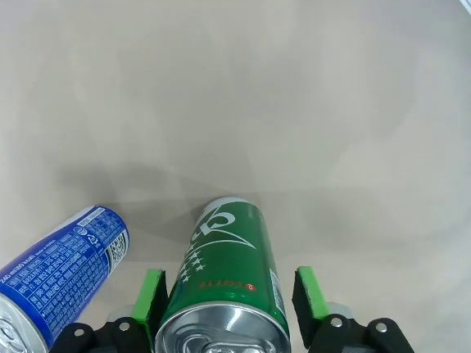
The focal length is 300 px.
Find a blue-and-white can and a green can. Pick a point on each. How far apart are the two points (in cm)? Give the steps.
Blue-and-white can: at (38, 294), depth ≈ 12.2 cm
Green can: at (224, 331), depth ≈ 9.6 cm
Gap in the image plane ≈ 8.7 cm
Depth gap = 12.2 - 9.6 = 2.6 cm
Straight-line distance = √(gap in the image plane² + depth gap²) = √(8.7² + 2.6²) = 9.1 cm
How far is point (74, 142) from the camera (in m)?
0.219
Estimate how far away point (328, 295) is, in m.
0.235
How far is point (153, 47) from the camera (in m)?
0.194
